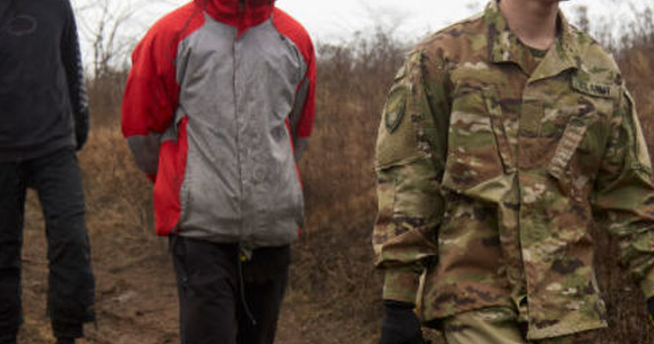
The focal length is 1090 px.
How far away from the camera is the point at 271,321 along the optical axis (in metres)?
4.06

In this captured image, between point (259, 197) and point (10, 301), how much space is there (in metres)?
2.58

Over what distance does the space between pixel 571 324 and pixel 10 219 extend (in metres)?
3.72

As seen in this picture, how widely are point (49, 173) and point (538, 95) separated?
11.2 ft

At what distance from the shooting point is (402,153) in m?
3.04

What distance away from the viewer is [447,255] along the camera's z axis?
9.79 ft

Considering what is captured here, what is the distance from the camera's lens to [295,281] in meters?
8.30

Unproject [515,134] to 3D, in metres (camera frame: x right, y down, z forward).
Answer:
(0.51, -0.10, 2.97)

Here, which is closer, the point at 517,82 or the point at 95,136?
the point at 517,82

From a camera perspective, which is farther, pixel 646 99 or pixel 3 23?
pixel 646 99

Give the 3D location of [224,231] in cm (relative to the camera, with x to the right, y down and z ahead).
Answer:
(-36, 21, 382)

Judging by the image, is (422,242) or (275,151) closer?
(422,242)

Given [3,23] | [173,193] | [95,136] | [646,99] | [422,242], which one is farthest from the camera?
[95,136]

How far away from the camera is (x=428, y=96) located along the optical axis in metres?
3.04

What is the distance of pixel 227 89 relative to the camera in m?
3.90

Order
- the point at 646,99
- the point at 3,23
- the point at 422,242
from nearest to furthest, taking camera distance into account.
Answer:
the point at 422,242 < the point at 3,23 < the point at 646,99

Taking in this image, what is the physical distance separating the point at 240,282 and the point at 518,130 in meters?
1.37

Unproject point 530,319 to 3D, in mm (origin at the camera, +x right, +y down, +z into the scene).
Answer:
(534, 386, 2850)

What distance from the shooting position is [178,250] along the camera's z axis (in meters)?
3.90

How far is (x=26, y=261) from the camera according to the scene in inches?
377

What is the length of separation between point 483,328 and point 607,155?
63cm

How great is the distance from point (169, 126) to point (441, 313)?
1508mm

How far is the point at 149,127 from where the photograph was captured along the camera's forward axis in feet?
13.2
